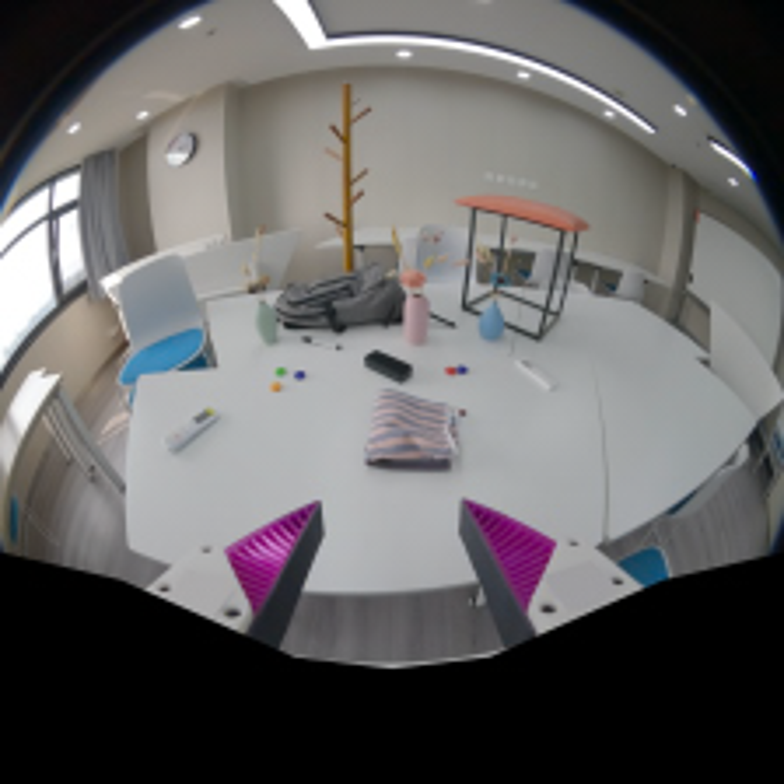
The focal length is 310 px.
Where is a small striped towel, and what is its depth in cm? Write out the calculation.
Pixel: (407, 432)
Opposite edges: (374, 425), (456, 442)
Span in pixels = sqrt((456 - 374)^2 + (442 - 425)^2) = 84 px
True span: about 16.6 cm
Depth = focal length * true span / span in pixels = 310 * 16.6 / 84 = 61.3 cm
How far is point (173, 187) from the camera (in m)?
1.761
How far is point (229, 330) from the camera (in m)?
1.053
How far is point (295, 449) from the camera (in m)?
0.608
